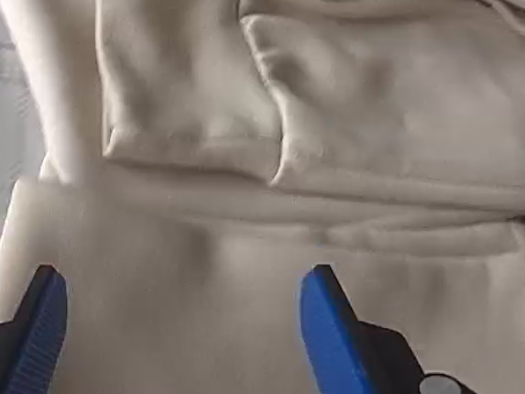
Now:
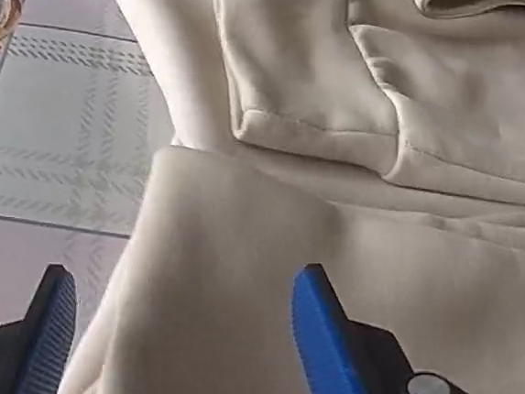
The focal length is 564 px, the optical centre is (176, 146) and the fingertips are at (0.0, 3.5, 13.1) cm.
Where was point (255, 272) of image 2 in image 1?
[115, 302]
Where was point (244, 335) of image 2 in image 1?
[106, 366]
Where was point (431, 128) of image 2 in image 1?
[319, 130]
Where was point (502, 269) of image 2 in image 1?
[391, 281]
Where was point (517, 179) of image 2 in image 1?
[416, 177]
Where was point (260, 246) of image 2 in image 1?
[120, 276]
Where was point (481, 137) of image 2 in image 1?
[381, 131]
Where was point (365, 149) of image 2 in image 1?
[244, 158]
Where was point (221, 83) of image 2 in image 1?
[94, 96]
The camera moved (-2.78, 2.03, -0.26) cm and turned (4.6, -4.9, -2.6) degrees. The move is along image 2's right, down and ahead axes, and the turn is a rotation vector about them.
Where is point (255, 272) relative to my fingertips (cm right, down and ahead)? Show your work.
Match in image 1: (115, 302)
Lens distortion: small
Corrected for the turn = (115, 302) rotated by (-4.6, 4.9, 2.6) degrees = (154, 349)
Disparity in x = 154 − 255 = -101 px
Pixels from centre = 154 − 176 = -22 px
Depth = (focal length × move right − pixels from centre × move ahead) / disparity = (564 × (-2.78) − (-22) × (-0.26)) / (-101) = (-1567.92 − 5.72) / (-101) = -1573.64 / (-101) = 15.6 cm
Right of the camera = (x − centre x) × depth / focal length = (255 − 176) × 15.6 / 564 = 2.2 cm
Down from the camera = (y − centre y) × depth / focal length = (272 − 146) × 15.6 / 564 = 3.5 cm
From the fingertips = (right, down, depth) − fingertips = (2.2, 3.5, 15.6) − (0.0, 3.5, 13.1) = (2.2, 0.0, 2.5) cm
Would closing now pinch that exact spot? no
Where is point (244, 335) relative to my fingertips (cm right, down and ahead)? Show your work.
Match in image 1: (106, 366)
Lens distortion: too large to triangulate
Depth by eye ≈ 14.0 cm
Right of the camera ≈ 1.8 cm
Down from the camera ≈ 4.9 cm
From the fingertips = (right, down, depth) − fingertips = (1.8, 4.9, 14.0) − (0.0, 3.5, 13.1) = (1.8, 1.4, 0.9) cm
Would closing now pinch that exact spot? maybe
